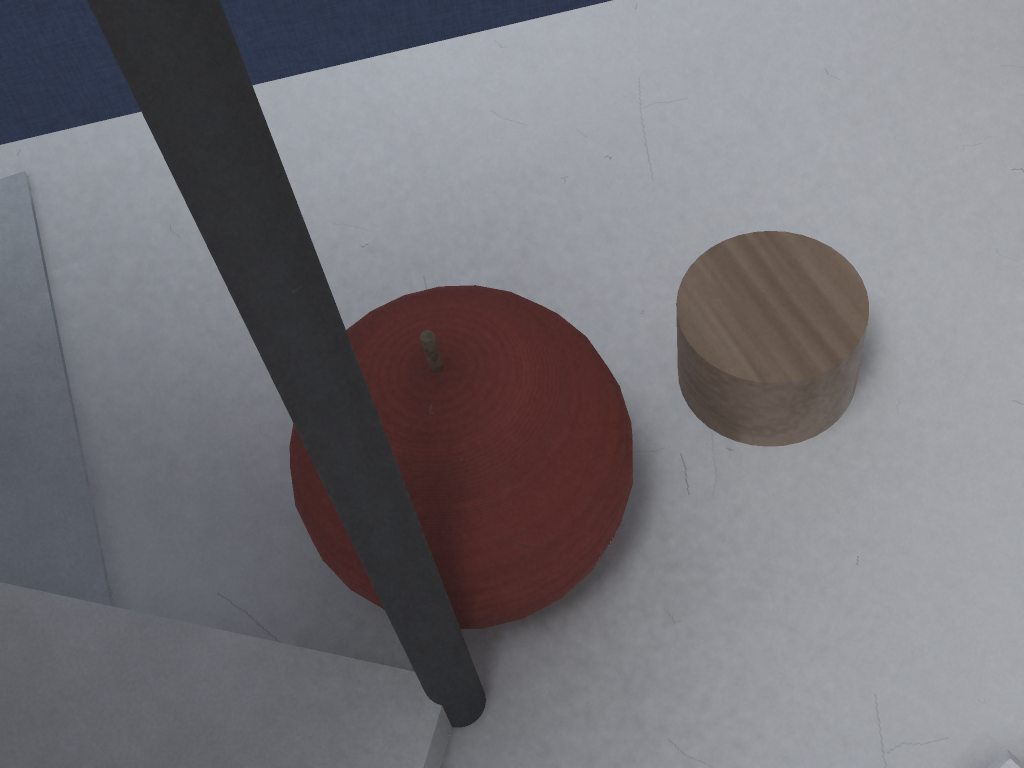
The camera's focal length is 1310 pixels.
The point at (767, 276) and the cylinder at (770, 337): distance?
1.7 cm.

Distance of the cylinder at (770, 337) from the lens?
28.1 cm.

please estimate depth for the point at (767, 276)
29.0 cm.

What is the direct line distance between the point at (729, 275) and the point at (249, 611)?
13.0 cm.

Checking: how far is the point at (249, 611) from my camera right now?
28.9 cm.

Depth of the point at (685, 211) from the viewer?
33.7 cm.

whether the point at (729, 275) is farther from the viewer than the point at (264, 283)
Yes.

